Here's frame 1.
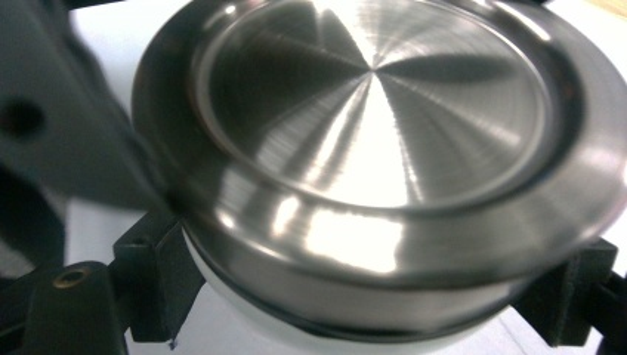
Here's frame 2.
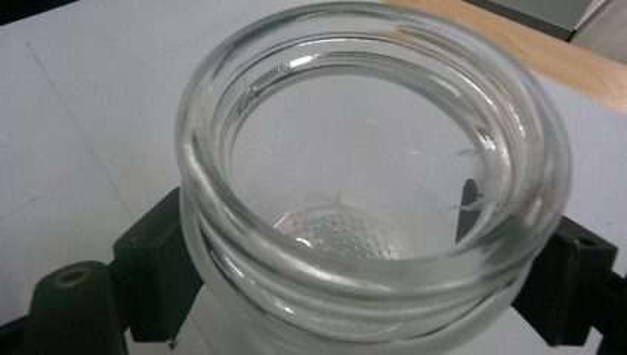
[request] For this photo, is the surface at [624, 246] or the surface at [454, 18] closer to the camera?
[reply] surface at [624, 246]
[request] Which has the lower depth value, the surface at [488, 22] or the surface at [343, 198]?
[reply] surface at [343, 198]
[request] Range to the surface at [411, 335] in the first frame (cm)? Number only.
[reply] 5
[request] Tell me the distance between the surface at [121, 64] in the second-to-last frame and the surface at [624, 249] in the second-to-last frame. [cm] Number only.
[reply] 39
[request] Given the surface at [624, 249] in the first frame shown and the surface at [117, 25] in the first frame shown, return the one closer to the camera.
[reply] surface at [624, 249] in the first frame shown
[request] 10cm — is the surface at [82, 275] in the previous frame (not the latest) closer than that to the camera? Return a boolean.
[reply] true
